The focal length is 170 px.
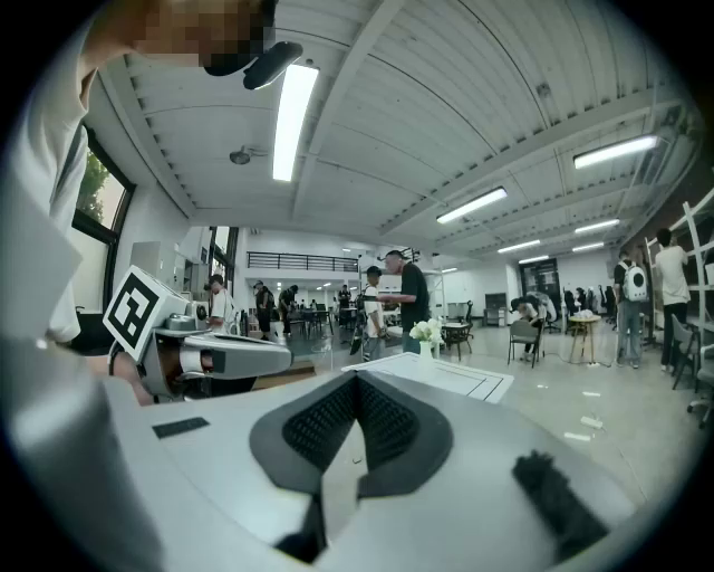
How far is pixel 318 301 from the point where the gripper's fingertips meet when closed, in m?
4.91

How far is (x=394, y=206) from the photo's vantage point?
2869mm

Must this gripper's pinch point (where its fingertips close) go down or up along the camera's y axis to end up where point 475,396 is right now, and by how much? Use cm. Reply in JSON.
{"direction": "down", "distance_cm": 41.4}

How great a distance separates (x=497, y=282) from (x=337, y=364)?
5.60 meters

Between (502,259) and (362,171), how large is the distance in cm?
553.0

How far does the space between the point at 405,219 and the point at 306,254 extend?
3.09 m

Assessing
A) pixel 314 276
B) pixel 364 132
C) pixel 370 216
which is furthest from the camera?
pixel 314 276

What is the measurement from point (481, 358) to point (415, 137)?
3.84m

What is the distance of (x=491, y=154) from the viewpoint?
1.48 metres

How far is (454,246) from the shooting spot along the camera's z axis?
15.491ft

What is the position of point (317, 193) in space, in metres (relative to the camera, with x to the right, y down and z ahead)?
(-0.670, -1.452, 2.390)

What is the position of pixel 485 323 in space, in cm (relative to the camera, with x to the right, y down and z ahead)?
(443.9, 131.1, 502.1)

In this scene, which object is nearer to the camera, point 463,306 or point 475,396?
point 475,396

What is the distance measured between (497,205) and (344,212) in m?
3.02

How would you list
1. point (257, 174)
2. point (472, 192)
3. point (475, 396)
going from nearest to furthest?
point (475, 396)
point (257, 174)
point (472, 192)

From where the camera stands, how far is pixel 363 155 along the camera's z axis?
1.72 metres

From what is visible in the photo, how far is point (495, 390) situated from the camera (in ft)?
1.79

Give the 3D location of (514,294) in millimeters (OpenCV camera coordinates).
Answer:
(5300, 277, 4515)

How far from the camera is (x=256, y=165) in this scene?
5.354 feet

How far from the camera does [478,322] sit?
5072 mm

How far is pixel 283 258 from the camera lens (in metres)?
4.77

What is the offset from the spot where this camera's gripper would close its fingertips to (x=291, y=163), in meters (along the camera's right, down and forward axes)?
(-0.650, -1.233, 1.226)

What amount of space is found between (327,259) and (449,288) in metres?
4.06

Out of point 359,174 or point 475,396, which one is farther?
point 359,174

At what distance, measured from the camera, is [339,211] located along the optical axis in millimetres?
2967

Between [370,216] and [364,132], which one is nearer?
[364,132]

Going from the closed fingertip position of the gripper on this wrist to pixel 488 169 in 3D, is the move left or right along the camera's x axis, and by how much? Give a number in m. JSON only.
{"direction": "right", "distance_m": 1.675}
